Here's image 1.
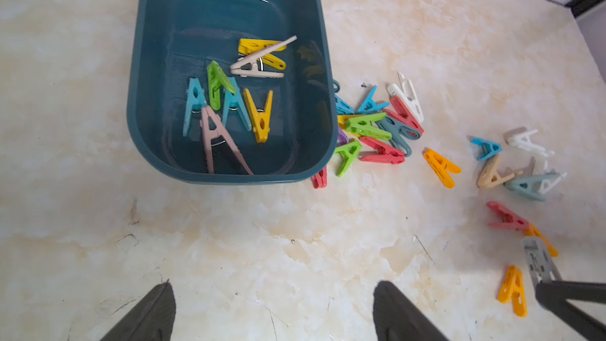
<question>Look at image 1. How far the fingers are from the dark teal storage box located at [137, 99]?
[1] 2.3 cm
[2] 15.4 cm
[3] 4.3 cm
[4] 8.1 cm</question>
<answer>2</answer>
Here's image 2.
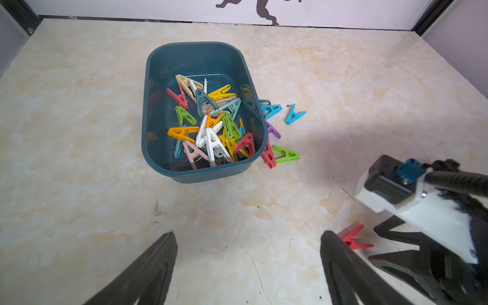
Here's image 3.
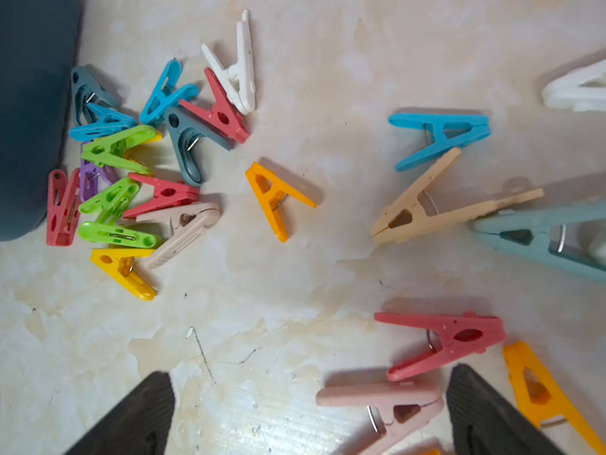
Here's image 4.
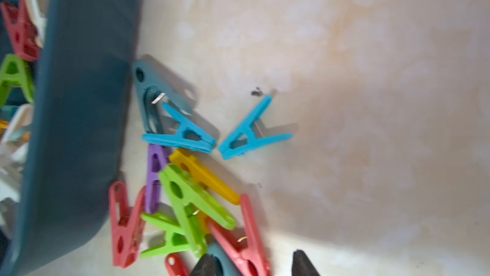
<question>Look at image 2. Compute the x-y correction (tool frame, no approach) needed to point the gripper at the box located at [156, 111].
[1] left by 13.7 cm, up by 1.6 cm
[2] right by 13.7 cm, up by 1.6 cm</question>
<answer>1</answer>
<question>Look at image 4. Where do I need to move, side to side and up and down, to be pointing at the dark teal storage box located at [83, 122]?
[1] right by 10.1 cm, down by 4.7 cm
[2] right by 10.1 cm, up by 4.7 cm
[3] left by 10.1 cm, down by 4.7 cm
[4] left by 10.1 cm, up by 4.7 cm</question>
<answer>4</answer>
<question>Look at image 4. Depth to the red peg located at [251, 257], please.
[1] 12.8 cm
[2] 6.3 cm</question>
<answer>1</answer>
